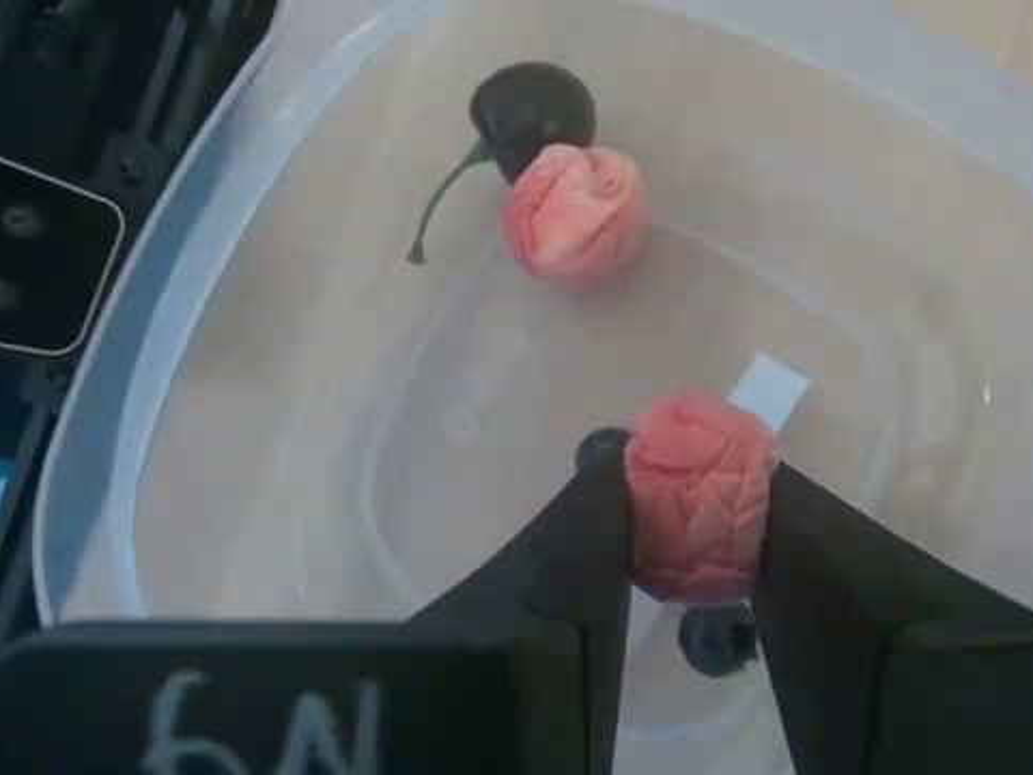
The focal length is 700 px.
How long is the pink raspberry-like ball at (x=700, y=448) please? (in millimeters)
It measures roughly 28 mm.

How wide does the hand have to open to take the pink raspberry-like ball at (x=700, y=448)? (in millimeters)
I'd estimate 18 mm.

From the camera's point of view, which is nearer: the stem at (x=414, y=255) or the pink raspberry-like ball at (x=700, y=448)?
The closer one is the pink raspberry-like ball.

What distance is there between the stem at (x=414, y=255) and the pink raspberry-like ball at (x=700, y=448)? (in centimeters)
Around 11.0 cm, point to point.

